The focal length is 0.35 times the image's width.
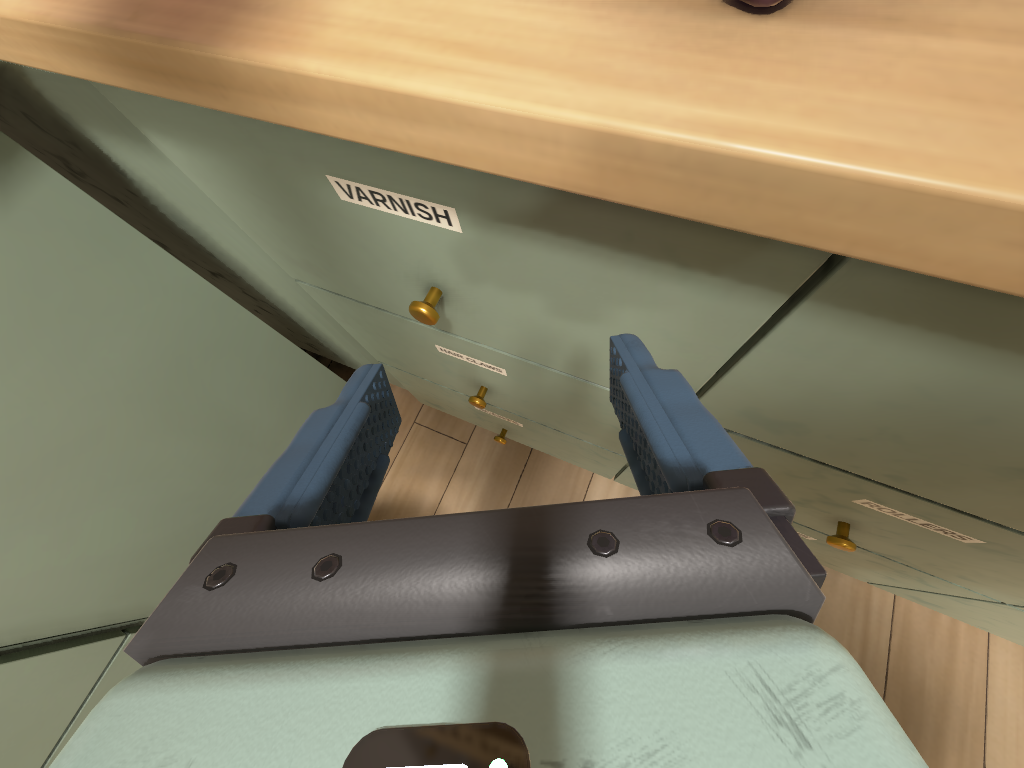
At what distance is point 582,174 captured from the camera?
0.411 feet

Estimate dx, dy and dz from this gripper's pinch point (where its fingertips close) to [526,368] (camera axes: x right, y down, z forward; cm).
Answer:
(1.9, -1.4, 22.3)

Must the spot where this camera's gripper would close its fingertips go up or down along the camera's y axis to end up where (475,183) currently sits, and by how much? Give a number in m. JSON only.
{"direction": "up", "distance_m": 0.093}

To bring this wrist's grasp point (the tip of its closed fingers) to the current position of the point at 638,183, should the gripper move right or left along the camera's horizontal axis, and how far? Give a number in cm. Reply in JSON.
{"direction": "right", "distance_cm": 4.4}

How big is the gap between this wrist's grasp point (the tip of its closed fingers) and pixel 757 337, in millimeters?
146

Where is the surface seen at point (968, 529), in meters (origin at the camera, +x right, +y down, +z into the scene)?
(0.350, 0.112, 0.299)

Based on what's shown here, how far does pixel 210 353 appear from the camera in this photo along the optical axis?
0.50 metres

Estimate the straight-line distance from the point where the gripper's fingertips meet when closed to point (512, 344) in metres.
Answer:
0.19

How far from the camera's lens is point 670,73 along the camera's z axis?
0.367 ft

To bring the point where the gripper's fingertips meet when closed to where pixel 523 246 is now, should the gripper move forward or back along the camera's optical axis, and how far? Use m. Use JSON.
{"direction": "forward", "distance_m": 0.057}

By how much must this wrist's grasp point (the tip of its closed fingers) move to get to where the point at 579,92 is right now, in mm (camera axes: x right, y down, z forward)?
(25, -83, -41)

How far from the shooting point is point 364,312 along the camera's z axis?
1.395 feet

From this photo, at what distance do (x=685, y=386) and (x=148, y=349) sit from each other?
56.3cm

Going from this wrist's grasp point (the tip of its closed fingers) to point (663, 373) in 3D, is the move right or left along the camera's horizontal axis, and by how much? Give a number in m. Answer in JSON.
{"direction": "right", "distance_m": 0.050}

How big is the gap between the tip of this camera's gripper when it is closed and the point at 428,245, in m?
0.14

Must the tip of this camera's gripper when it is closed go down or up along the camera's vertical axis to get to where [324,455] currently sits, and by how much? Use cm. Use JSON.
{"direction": "down", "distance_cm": 2.0}

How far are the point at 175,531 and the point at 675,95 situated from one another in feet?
2.40

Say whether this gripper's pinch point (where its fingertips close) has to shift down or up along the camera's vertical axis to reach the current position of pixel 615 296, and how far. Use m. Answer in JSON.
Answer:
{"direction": "up", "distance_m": 0.047}

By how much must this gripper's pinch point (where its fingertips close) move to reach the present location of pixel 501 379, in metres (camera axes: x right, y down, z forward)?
(-0.007, -0.004, 0.288)

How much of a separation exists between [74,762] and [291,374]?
2.227 ft
